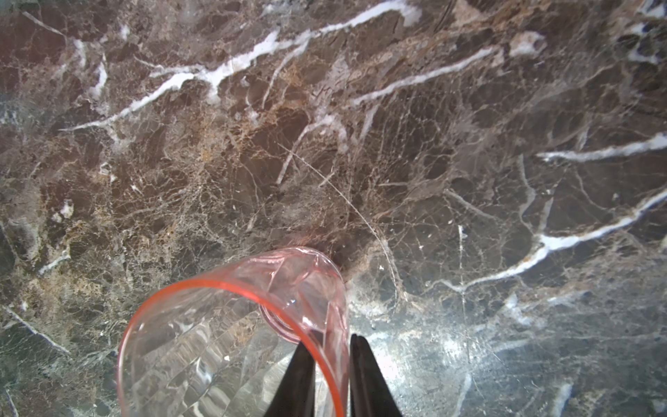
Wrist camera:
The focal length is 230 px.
Prompt: Estimate the distance from the camera to the point at (51, 214). Answer in a sentence.
Response: From the lens, the point at (51, 214) is about 20.4 cm away.

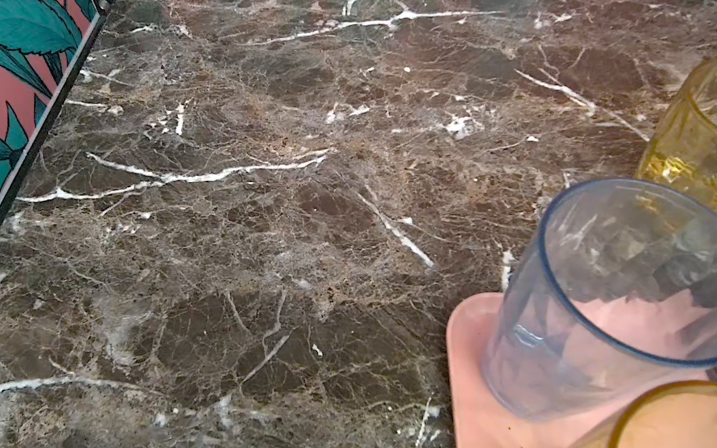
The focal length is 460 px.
Prompt: Estimate the distance from the camera to the point at (578, 446). Answer in a sentence.
Response: From the lens, the point at (578, 446) is about 20.4 cm away.

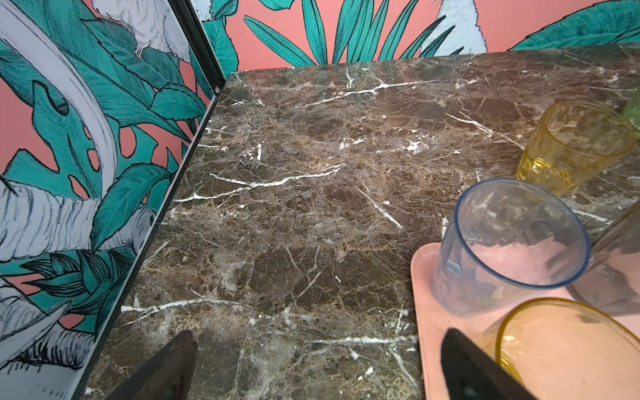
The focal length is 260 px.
Prompt: Estimate the distance from the camera to the point at (503, 33). Answer in a sentence.
Response: From the lens, the point at (503, 33) is about 51.5 cm away.

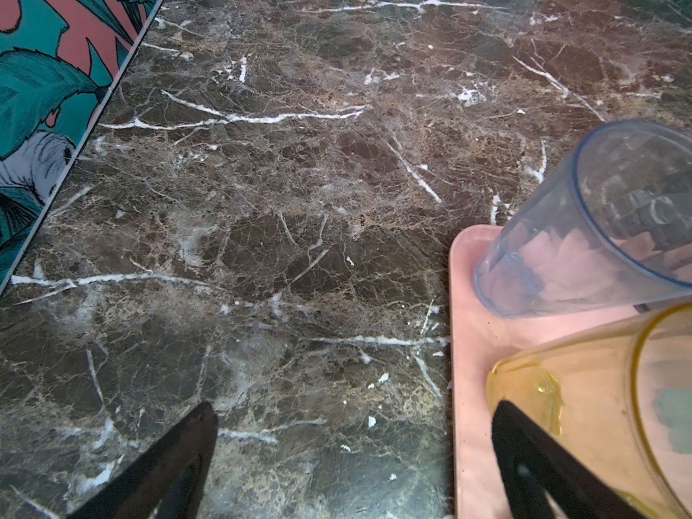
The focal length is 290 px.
Prompt: Estimate the distance from the camera to the point at (354, 324). Answer in a sentence.
Response: From the lens, the point at (354, 324) is about 25.0 cm away.

